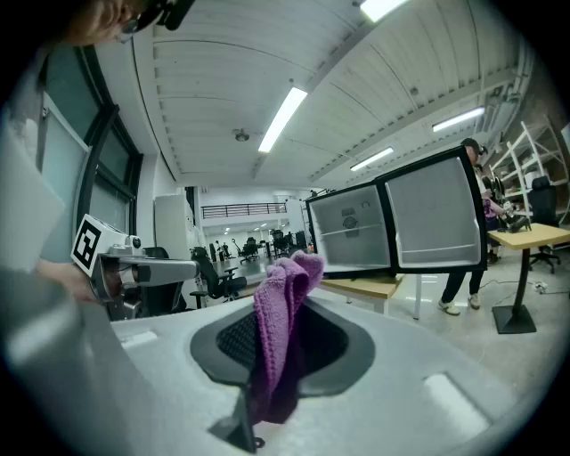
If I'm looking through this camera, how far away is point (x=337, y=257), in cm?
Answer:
~87.6cm
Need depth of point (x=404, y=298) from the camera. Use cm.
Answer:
~55.3cm
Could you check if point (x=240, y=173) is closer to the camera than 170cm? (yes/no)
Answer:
no
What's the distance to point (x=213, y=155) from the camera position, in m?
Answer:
~2.230m
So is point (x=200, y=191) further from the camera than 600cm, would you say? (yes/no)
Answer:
no
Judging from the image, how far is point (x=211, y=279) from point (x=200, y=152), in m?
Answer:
~2.212m
